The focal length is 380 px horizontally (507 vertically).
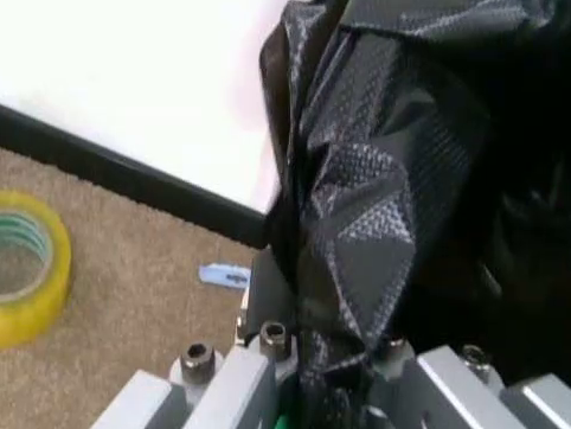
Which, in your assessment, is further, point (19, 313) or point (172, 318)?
point (172, 318)

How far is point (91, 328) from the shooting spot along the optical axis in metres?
0.426

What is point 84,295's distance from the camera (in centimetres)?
43.9

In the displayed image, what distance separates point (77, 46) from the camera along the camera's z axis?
410 mm

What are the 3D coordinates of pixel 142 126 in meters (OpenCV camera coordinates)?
(-0.174, -0.080, 0.470)

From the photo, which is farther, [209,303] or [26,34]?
[209,303]

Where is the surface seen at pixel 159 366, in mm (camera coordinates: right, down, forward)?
(-147, 134, 440)

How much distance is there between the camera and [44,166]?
0.490 m

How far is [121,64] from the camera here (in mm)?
423

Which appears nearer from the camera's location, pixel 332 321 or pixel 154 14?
pixel 332 321

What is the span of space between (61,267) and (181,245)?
161 mm

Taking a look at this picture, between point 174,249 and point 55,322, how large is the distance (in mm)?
161

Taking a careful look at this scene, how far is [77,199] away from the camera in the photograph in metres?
0.491

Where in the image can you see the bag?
(371, 193)

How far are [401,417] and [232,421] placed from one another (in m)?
0.041

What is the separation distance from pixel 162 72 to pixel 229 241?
212 mm

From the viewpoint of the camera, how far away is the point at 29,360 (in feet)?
1.254

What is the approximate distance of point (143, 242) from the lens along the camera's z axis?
0.507 meters
